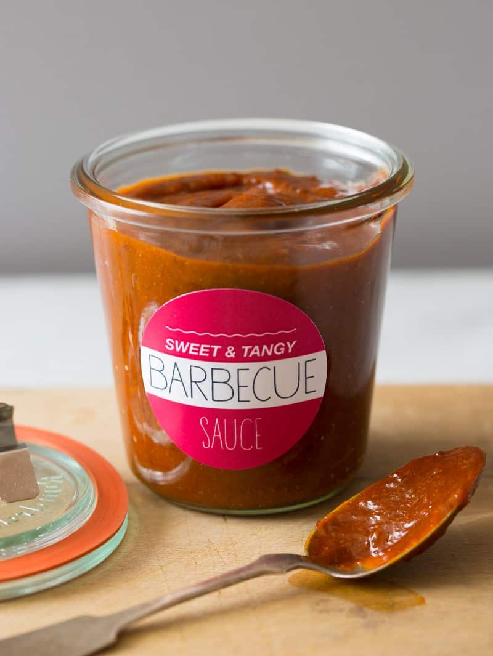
Please verify whether the lens is less than 90 cm from the glass jar located at (245, 310). True or false?
Answer: True.
Depth to the pink round label, please. In centimeters, please.
Answer: About 37.6 cm.
Depth reading at the white label stripe? In centimeters, please.
Answer: About 37.7 cm.
